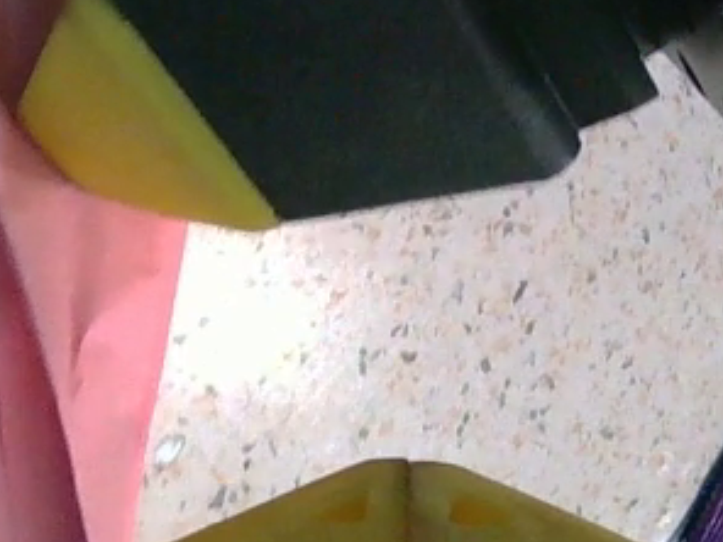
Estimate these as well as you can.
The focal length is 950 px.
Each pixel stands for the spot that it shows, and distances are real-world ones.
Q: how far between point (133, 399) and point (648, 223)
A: 0.141 meters
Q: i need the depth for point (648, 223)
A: 0.235 meters
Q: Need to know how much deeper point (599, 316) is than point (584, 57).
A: 0.125 meters
